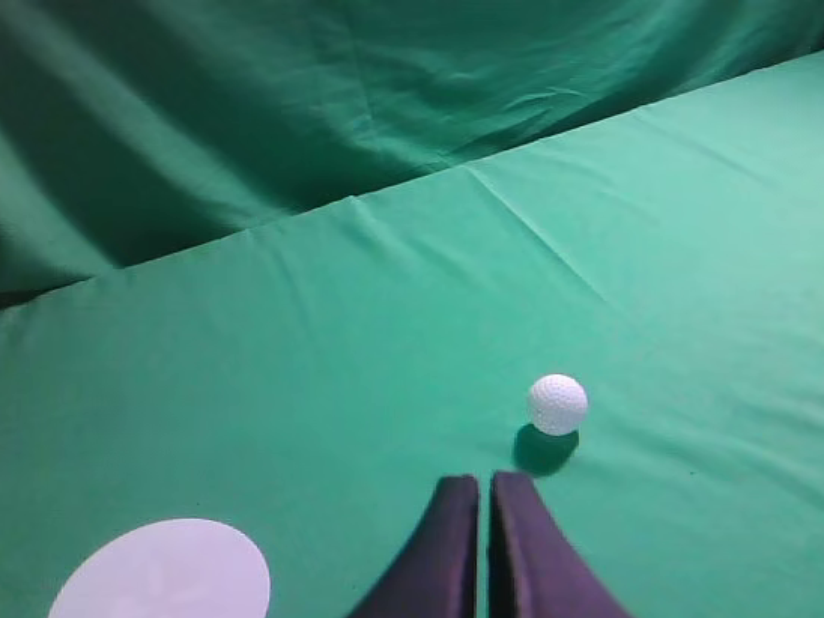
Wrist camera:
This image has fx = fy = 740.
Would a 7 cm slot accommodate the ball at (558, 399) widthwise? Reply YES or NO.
YES
